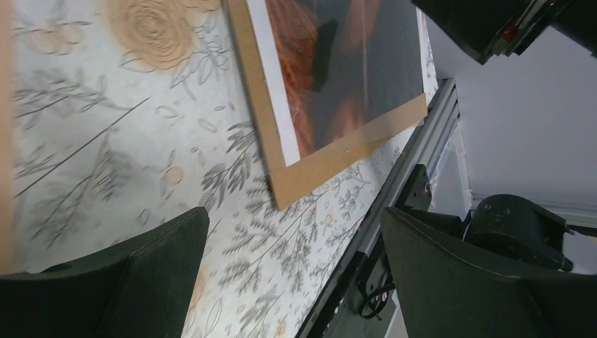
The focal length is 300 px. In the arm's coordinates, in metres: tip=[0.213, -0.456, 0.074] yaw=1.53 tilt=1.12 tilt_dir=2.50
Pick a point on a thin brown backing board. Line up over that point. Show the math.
Thin brown backing board: pixel (297, 179)
Going straight down, the gripper lands at: (224, 200)
Gap right in the image ~ 0.060 m
Gap up in the image ~ 0.010 m
Image right, in the arm's axes = (cos(yaw), sin(yaw)) = (cos(1.53), sin(1.53)) = (0.041, 0.999)
Image up, in the arm's axes = (-sin(yaw), cos(yaw)) = (-0.999, 0.041)
Move = gap right * image right + gap up * image up = 0.060 * (0.041, 0.999) + 0.010 * (-0.999, 0.041) = (-0.008, 0.060) m
Goal = tip + move = (0.213, -0.456) + (-0.008, 0.060) = (0.205, -0.396) m
Length of the move = sqrt((-0.008)**2 + 0.060**2) = 0.061 m
Lined up before moving (within 0.02 m)? 0.061 >= 0.02, so no
